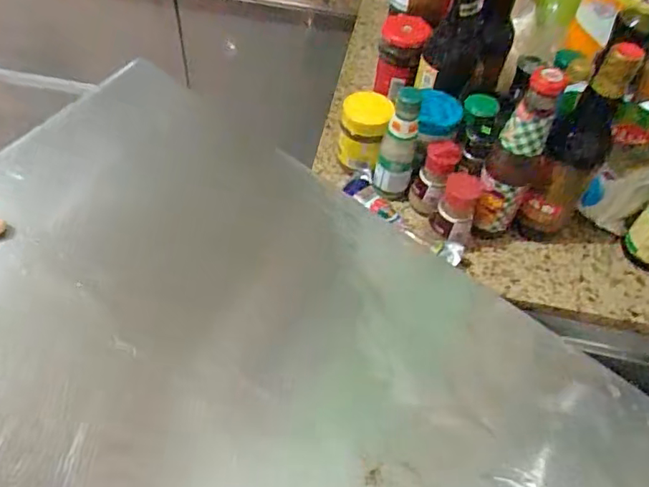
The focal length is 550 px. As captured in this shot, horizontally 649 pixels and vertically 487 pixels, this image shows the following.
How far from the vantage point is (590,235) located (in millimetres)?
676

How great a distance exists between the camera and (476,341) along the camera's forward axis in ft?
1.834

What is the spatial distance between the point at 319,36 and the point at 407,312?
886 millimetres

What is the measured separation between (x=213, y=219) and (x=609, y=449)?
18.59 inches

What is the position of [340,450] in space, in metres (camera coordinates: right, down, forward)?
(0.015, 0.198, 0.521)

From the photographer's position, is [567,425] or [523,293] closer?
[567,425]

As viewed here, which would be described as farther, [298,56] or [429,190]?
[298,56]

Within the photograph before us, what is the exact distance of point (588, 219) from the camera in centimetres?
66.6

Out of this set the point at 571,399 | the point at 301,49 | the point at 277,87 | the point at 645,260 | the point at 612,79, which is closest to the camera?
the point at 612,79

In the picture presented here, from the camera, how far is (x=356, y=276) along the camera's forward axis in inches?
21.23

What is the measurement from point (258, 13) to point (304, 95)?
0.901 ft

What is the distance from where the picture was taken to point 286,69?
4.451 ft

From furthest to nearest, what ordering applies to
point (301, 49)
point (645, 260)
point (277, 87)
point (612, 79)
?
point (277, 87) → point (301, 49) → point (645, 260) → point (612, 79)

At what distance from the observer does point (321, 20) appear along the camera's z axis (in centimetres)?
118.1

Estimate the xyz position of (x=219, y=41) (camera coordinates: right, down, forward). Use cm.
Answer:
(-25.2, -48.4, 131.1)

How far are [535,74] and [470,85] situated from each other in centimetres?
24.0

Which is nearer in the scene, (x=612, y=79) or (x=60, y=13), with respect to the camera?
(x=612, y=79)

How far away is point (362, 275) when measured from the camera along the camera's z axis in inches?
21.20

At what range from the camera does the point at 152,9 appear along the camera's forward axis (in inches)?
49.27

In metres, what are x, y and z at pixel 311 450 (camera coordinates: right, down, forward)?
(-0.013, 0.200, 0.525)

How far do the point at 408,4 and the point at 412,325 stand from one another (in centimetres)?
48.6

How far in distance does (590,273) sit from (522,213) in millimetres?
109

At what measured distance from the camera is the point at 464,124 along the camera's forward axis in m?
0.649
